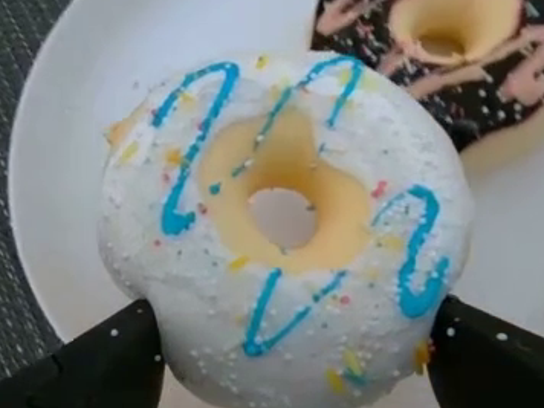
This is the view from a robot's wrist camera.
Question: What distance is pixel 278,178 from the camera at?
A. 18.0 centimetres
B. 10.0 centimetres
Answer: B. 10.0 centimetres

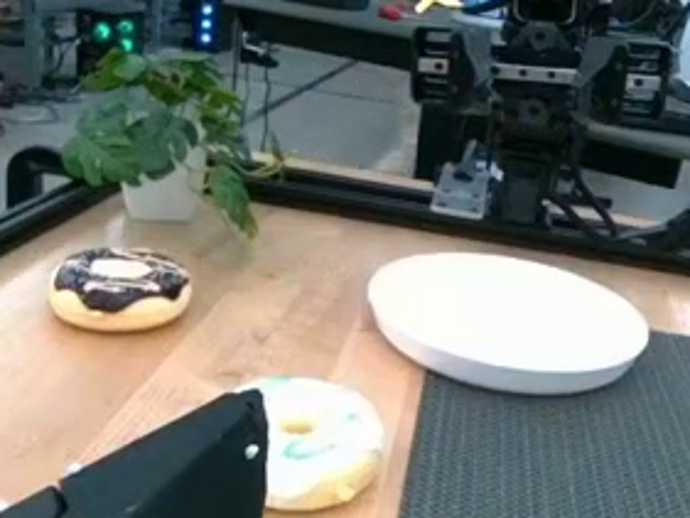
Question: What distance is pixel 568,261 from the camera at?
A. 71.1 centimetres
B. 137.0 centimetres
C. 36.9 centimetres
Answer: A. 71.1 centimetres

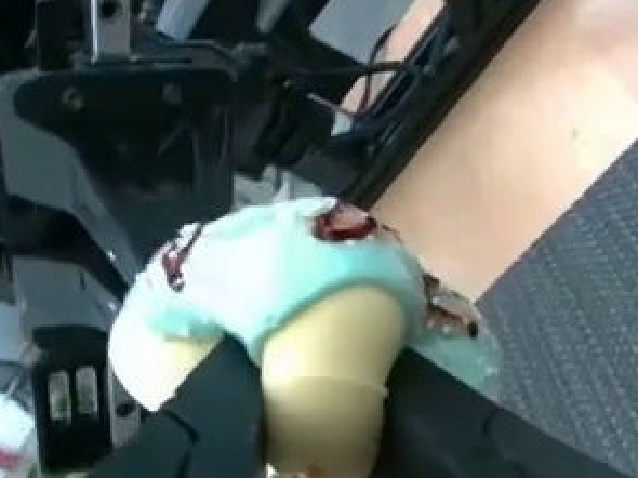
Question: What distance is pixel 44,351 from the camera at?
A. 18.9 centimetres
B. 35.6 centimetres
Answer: A. 18.9 centimetres

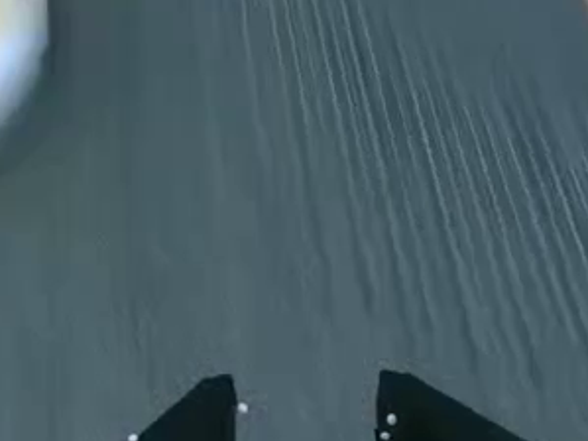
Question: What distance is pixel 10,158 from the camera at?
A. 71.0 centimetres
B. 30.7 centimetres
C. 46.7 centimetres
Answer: B. 30.7 centimetres

